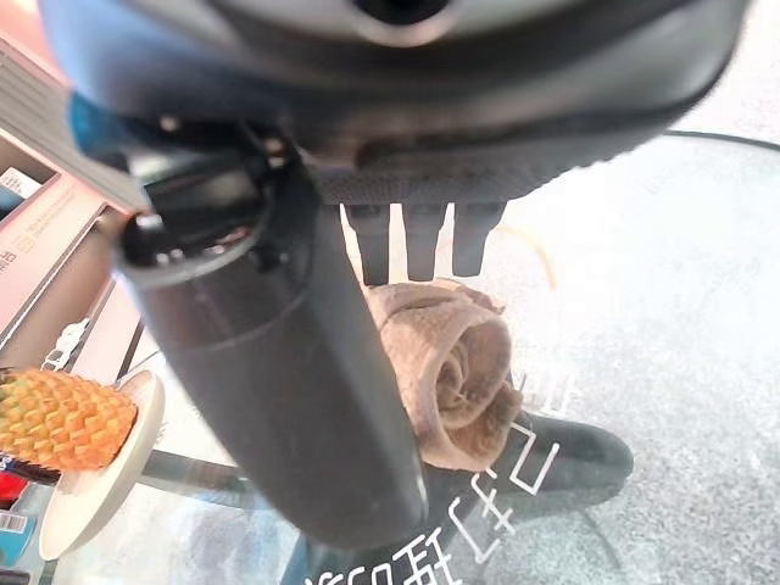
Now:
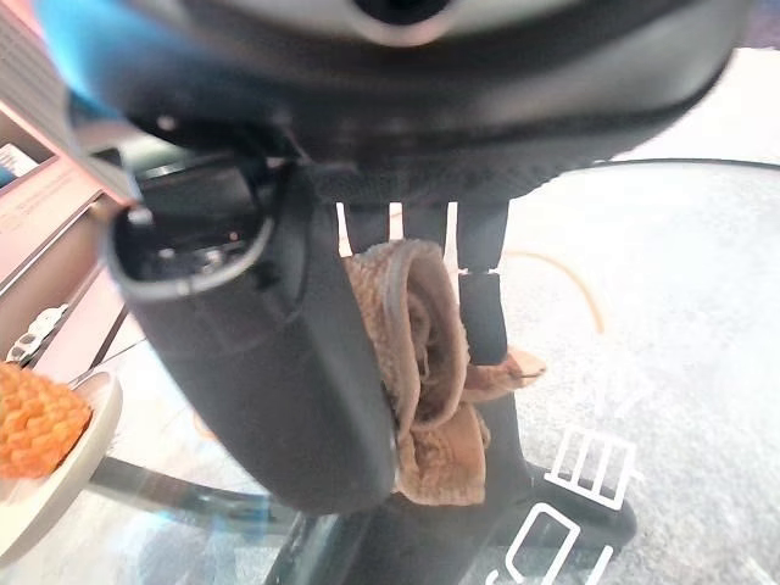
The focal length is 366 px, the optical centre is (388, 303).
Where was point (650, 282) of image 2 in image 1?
[639, 237]
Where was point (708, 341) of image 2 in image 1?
[695, 288]
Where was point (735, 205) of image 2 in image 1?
[717, 153]
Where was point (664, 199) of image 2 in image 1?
[650, 154]
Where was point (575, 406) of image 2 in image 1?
[575, 362]
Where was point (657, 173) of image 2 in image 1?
hidden
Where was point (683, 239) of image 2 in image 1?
[668, 192]
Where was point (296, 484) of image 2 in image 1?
on the gripper
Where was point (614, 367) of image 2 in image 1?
[609, 322]
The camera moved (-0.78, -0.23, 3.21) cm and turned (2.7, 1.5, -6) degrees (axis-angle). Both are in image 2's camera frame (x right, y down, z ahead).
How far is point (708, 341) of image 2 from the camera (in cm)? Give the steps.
Same point in image 1: (695, 288)
Lens distortion: small
Corrected for the turn = (695, 288) rotated by (-2.7, -1.5, 6) degrees = (678, 336)
Shift in x = 678 - 708 = -30 px
Pixels from centre = 678 - 388 = 290 px
Depth = (focal length * move right - pixels from centre * move ahead) / shift = (366 * (-0.78) - 290 * 3.21) / (-30) = (-285.48 - 930.9) / (-30) = -1216.38 / (-30) = 40.5 cm
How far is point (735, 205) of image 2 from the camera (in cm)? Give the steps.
Same point in image 1: (717, 153)
Lens distortion: small
Corrected for the turn = (717, 153) rotated by (-2.7, -1.5, 6) degrees = (708, 209)
Shift in x = 708 - 735 = -27 px
Pixels from centre = 708 - 388 = 320 px
Depth = (focal length * move right - pixels from centre * move ahead) / shift = (366 * (-0.78) - 320 * 3.21) / (-27) = (-285.48 - 1027.2) / (-27) = -1312.68 / (-27) = 48.6 cm
